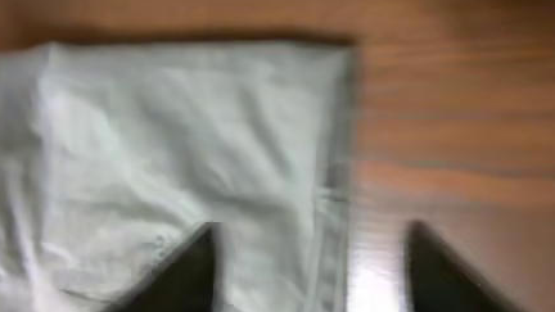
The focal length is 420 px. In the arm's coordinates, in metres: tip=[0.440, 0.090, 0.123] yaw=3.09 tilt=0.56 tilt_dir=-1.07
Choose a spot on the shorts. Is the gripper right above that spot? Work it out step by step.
Shorts: pixel (162, 156)
Spot straight below the gripper: (393, 176)
Gap right in the image ≈ -0.137 m
Gap up in the image ≈ 0.009 m
Image right, in the arm's axes = (cos(yaw), sin(yaw)) = (cos(3.09), sin(3.09)) = (-0.999, 0.052)
Image up, in the arm's axes = (-sin(yaw), cos(yaw)) = (-0.052, -0.999)
Move = gap right · image right + gap up · image up = -0.137 · (-0.999, 0.052) + 0.009 · (-0.052, -0.999) = (0.136, -0.016) m
Target = tip + move = (0.440, 0.090) + (0.136, -0.016) = (0.576, 0.074) m
Length of the move = √(0.136² + (-0.016)²) = 0.137 m
Lined up (within 0.02 m)? 0.137 ≥ 0.02, so no
